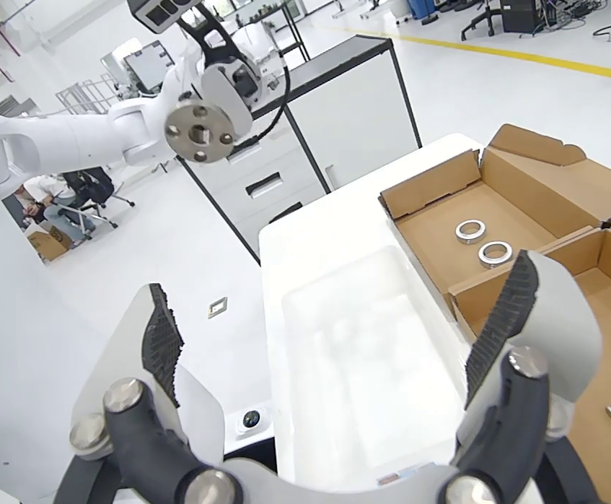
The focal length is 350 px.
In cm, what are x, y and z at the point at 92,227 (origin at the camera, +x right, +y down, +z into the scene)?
(-235.7, -26.4, 408.6)

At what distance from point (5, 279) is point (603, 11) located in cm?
414.4

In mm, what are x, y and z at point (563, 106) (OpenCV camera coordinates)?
(1529, -882, 1910)

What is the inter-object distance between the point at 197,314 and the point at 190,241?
0.98m

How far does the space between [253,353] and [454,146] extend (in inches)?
47.84

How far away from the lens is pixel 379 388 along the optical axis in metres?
0.46

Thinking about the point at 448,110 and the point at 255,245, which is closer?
the point at 255,245

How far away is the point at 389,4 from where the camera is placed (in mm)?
5101

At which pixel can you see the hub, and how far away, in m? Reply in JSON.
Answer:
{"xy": [198, 131], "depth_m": 0.312}

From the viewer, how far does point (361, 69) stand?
1.04 meters

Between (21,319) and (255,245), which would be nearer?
(21,319)

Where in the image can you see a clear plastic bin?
[362,357]

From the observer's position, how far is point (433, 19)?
4.40m

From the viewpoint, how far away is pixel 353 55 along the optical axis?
1040mm

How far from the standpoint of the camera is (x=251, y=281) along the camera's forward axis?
2.05m

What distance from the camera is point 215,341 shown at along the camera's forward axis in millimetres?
1805

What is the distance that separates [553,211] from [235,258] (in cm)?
203.3

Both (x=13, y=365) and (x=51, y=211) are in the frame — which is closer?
(x=13, y=365)

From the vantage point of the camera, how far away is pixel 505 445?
0.06m
